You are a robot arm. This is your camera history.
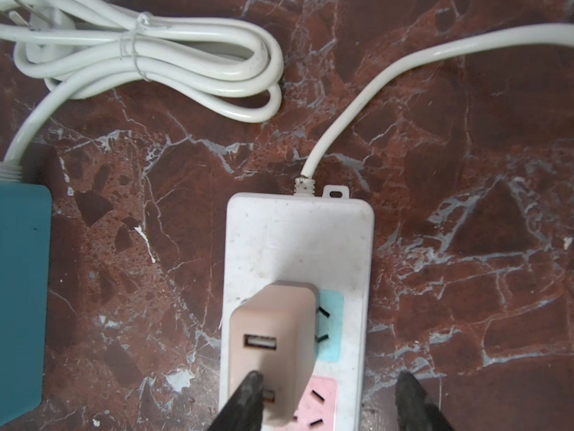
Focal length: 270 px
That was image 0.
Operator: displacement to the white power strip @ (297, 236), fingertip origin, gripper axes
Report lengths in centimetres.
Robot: Left 1.3 cm, up 2.2 cm, forward 6.1 cm
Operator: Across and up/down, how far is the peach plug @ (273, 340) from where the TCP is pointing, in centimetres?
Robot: Left 1.7 cm, up 1.2 cm
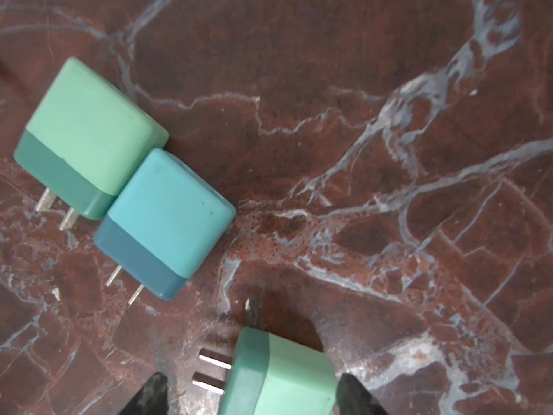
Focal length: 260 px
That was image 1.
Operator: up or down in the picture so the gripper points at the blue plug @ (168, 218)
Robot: Up
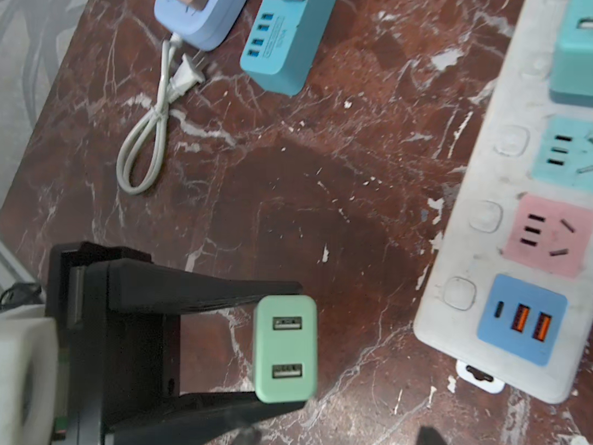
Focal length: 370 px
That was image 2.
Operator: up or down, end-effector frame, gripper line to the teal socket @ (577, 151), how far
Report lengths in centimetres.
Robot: Up 3.6 cm
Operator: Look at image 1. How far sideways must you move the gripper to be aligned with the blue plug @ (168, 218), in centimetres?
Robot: Left 3.0 cm
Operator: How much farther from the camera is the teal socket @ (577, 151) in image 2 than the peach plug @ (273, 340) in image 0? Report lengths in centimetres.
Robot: 9.5 cm
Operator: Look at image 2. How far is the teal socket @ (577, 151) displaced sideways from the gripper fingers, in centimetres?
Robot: Right 12.9 cm
